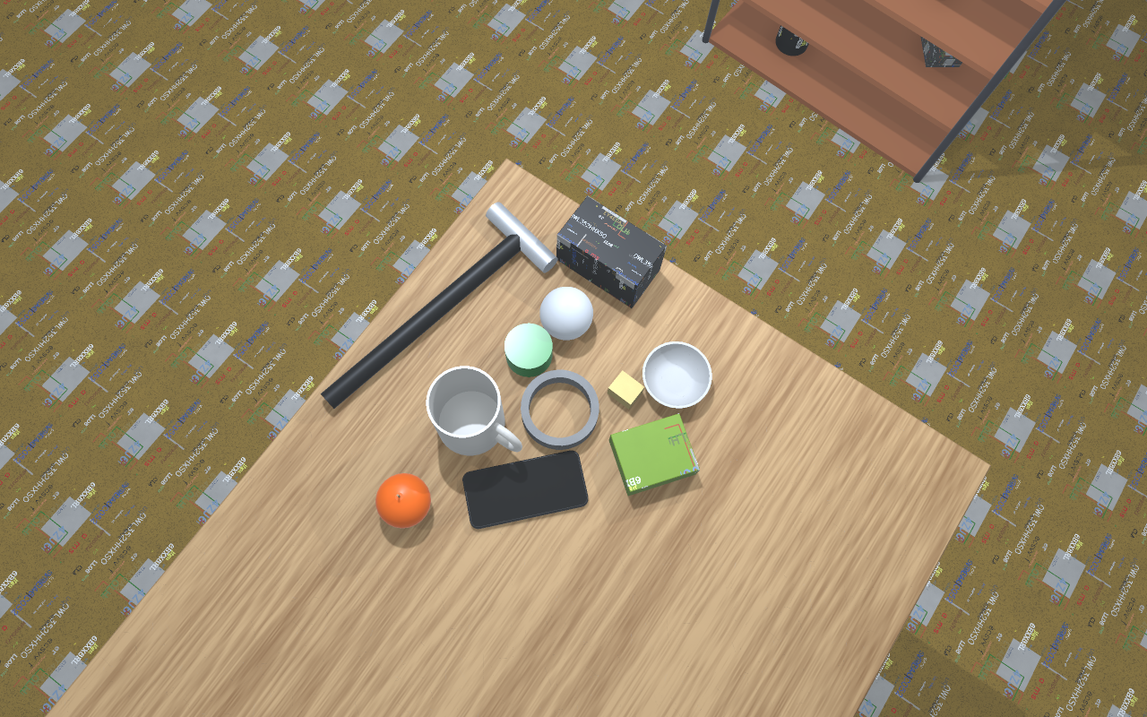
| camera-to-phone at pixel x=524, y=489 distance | 103.8 centimeters |
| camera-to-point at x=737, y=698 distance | 98.0 centimeters |
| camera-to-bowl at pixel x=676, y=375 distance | 109.2 centimeters |
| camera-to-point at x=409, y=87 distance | 204.7 centimeters |
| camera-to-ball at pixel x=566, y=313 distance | 104.9 centimeters |
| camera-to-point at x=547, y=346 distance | 106.6 centimeters |
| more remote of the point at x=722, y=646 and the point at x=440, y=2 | the point at x=440, y=2 |
